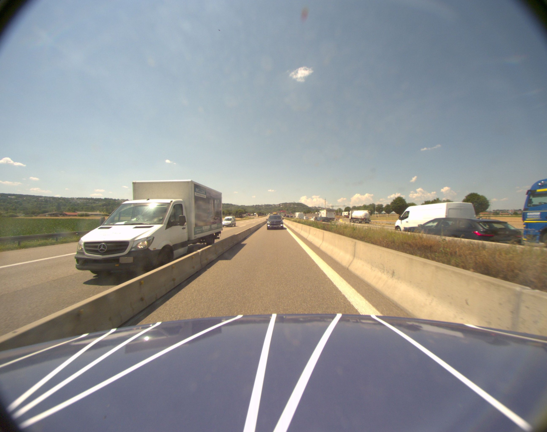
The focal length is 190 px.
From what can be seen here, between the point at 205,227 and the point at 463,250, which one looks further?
the point at 205,227

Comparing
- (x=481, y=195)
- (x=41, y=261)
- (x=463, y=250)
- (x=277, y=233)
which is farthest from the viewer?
(x=481, y=195)

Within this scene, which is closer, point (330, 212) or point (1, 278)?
point (1, 278)

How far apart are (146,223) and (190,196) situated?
176 centimetres

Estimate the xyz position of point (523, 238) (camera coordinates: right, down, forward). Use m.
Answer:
(7.62, 0.62, 5.89)

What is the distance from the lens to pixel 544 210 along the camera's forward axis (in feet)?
32.7

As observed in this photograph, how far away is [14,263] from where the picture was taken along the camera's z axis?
808 centimetres

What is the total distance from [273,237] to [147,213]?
9.23 meters

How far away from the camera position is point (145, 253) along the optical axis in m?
4.97

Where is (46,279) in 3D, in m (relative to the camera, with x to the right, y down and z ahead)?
(-6.77, 1.82, 5.70)

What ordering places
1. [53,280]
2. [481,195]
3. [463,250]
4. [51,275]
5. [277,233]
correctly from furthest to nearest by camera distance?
[481,195] → [277,233] → [51,275] → [53,280] → [463,250]

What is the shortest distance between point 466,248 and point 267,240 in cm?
1015

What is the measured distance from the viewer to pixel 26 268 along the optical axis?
7080 millimetres

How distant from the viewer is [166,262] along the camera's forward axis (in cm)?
575

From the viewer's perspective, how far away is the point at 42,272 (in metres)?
6.46

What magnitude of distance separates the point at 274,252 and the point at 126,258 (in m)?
5.55

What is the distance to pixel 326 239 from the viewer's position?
26.6 ft

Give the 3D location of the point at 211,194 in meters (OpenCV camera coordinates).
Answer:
(-3.10, -1.14, 9.40)

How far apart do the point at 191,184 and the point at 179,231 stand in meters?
1.84

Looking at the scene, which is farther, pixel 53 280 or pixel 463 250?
pixel 53 280

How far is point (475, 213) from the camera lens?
36.2ft

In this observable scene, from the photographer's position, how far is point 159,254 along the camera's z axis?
17.5 ft

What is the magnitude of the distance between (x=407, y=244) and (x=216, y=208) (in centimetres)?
849
